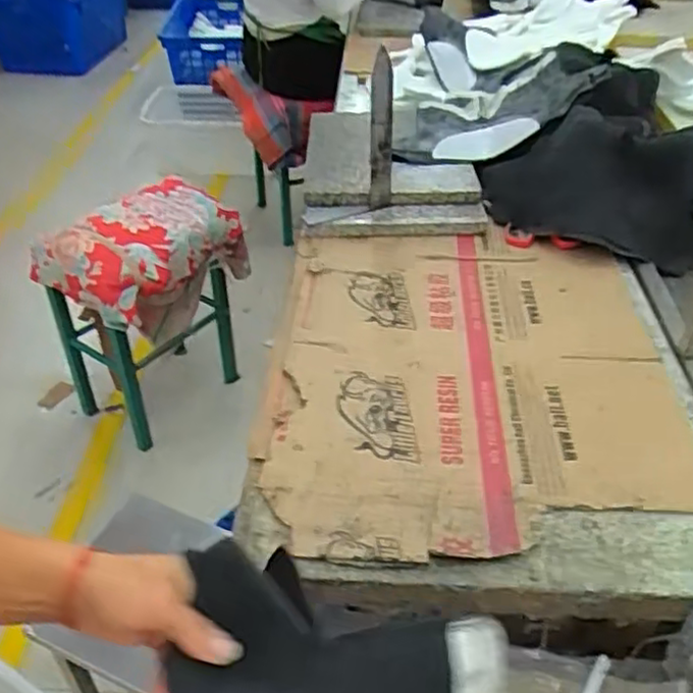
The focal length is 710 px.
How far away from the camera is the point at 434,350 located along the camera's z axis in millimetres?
907

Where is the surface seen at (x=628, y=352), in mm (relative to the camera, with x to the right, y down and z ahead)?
(354, 7, 892)

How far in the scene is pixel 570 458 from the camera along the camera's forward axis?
760 millimetres

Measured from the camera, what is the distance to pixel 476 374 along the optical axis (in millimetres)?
867

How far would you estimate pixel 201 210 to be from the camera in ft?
5.178

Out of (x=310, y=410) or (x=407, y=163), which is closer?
(x=310, y=410)

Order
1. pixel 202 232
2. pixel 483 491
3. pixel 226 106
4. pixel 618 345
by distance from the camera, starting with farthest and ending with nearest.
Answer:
pixel 226 106 → pixel 202 232 → pixel 618 345 → pixel 483 491

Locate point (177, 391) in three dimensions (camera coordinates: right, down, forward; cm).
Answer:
(-41.9, 11.3, 176.2)

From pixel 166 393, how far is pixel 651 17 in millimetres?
1591

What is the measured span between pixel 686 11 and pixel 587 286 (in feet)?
4.206

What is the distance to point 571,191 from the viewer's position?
1108mm

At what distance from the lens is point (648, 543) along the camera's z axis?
67.9 cm

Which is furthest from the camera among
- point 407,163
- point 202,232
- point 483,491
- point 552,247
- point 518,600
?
point 202,232

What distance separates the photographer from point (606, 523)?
2.283 feet

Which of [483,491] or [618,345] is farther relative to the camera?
[618,345]

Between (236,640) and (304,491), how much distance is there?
30.7 cm

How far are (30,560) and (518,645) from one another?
1.575ft

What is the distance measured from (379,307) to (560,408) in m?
0.287

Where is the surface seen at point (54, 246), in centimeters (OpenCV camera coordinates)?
(-61.8, -21.2, 149.9)

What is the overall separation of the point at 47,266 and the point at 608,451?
1222mm

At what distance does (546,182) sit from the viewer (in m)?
1.132

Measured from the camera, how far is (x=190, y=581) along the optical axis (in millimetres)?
425

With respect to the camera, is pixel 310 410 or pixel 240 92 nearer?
pixel 310 410
